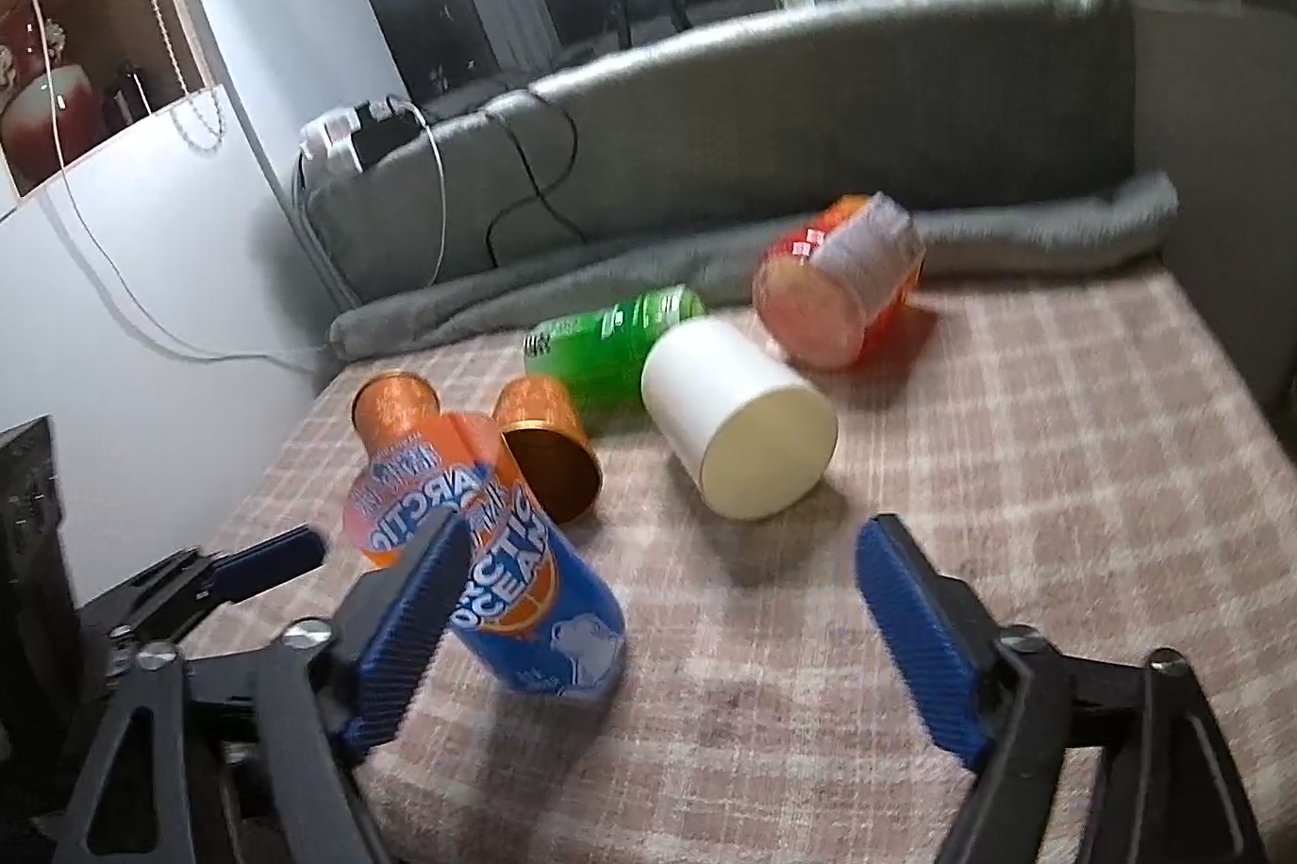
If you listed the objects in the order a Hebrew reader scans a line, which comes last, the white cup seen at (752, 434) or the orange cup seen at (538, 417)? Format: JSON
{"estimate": "the orange cup"}
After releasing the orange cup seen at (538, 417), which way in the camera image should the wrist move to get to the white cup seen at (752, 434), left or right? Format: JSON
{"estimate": "right"}
